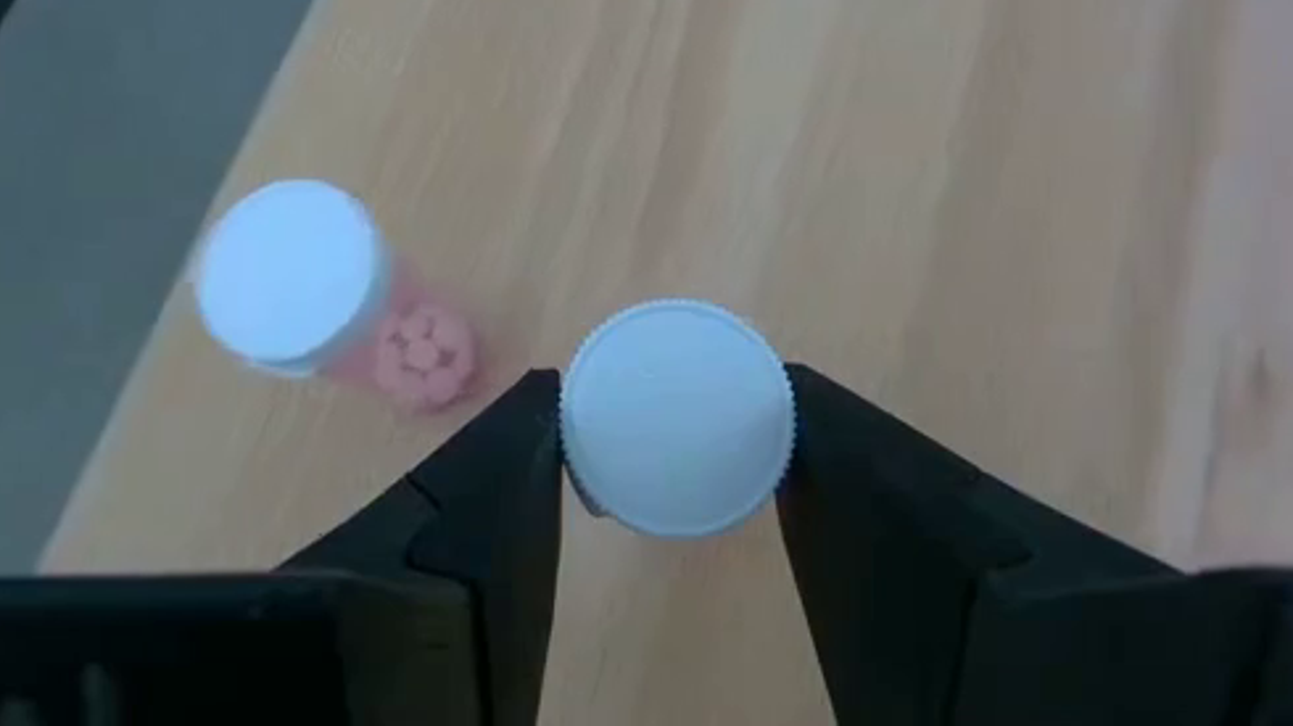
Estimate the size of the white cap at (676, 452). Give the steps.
True size ≈ 2.5 cm
Endpoints: (676, 302), (676, 534)
Apparent size = 534 - 302 = 232 px
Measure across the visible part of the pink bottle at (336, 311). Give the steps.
True size ≈ 2.2 cm
Endpoints: (278, 370), (394, 254)
Apparent size = sqrt((394 - 278)^2 + (370 - 254)^2) = 164 px
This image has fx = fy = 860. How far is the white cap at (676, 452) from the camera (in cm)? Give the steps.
Distance = focal length * true size / apparent size = 860 * 2.5 / 232 = 9.3 cm
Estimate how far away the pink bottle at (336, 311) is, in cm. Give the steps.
Distance = focal length * true size / apparent size = 860 * 2.2 / 164 = 11.5 cm
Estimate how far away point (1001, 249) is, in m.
0.160
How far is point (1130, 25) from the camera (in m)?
0.168
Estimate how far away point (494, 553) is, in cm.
6.5
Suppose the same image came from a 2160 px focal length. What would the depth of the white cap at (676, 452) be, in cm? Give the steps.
Distance = focal length * true size / apparent size = 2160 * 2.5 / 232 = 23.3 cm
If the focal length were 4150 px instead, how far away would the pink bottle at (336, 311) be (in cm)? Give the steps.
Distance = focal length * true size / apparent size = 4150 * 2.2 / 164 = 55.7 cm
